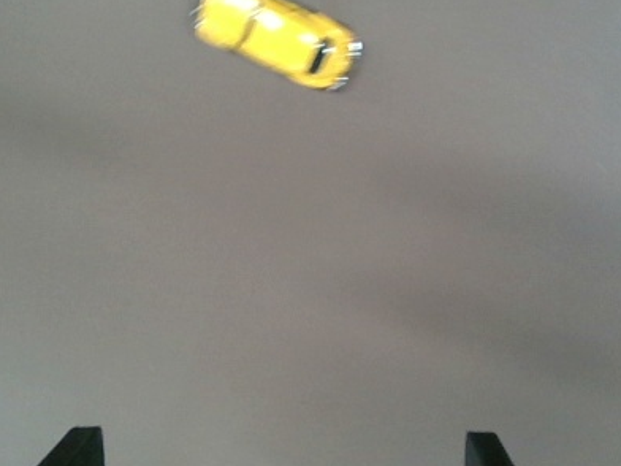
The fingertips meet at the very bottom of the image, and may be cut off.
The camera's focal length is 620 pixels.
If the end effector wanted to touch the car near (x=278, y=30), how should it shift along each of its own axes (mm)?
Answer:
left 21, then up 154, then forward 251
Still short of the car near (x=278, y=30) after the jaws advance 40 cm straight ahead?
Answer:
No
